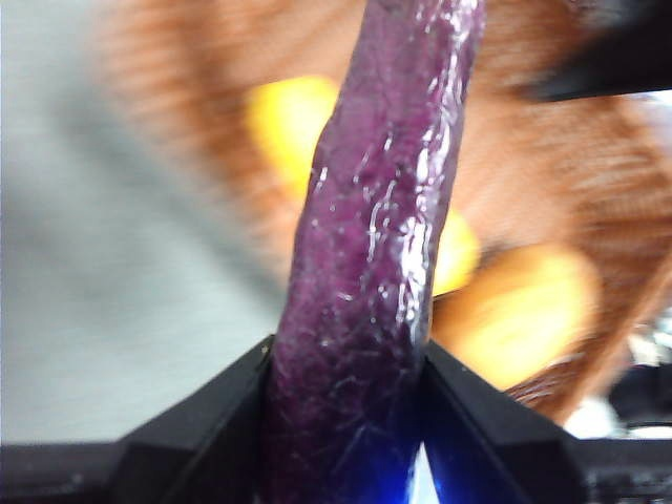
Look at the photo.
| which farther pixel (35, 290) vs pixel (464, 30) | Pixel (35, 290). |
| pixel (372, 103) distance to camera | 4 inches. |
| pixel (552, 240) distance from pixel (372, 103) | 11 inches. |
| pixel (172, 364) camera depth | 12 inches. |
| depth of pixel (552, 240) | 13 inches. |
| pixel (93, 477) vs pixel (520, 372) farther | Pixel (520, 372). |
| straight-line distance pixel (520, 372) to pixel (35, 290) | 12 inches. |
